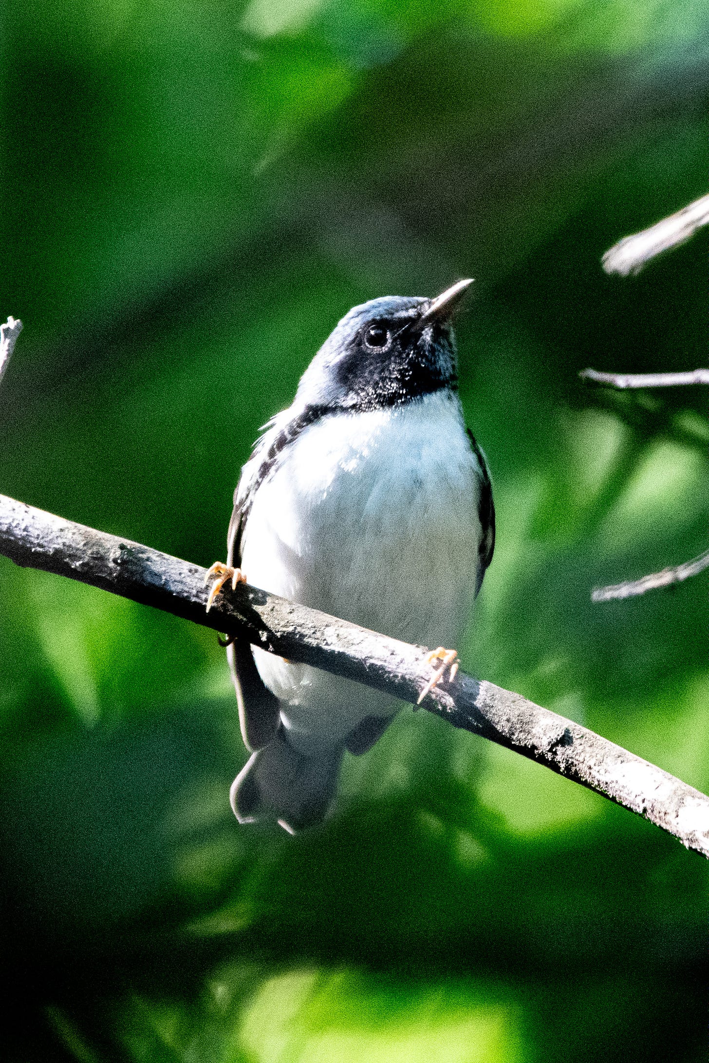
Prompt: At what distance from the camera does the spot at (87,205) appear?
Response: 10.4 in or so.

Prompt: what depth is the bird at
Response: It's 9.8 in away.

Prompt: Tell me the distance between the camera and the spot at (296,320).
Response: Roughly 10.2 in.

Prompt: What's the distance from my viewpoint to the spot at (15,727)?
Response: It's 9.4 in away.

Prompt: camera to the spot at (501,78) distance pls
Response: 10.6 in or so.

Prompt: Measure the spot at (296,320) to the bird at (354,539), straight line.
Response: approx 1.7 in

